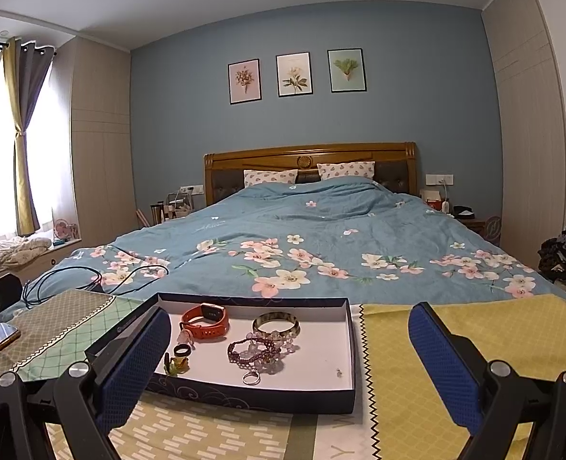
Which sits in front relative to the camera, the spot at [290, 50] or the open tray near [337, 346]? Return JSON. -> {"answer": "open tray near [337, 346]"}
Is the spot at [272, 122] at less than 4 metres from the camera? Return JSON. -> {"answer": true}
Estimate the camera's range to the spot at [92, 61]. In m, please. No need to be exact. Return JSON. -> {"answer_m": 2.0}
At what distance from the camera does the spot at [440, 182] appear? In m, please. No need to be exact. Return JSON. -> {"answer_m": 2.2}
Tell me the distance from the viewpoint to the spot at [353, 24]. In m, please. No need to be exact. Return JSON. -> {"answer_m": 2.1}
Along the viewing direction, how far away is the spot at [58, 214]? In m, please. No need to be exact. Return JSON. -> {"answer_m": 2.2}
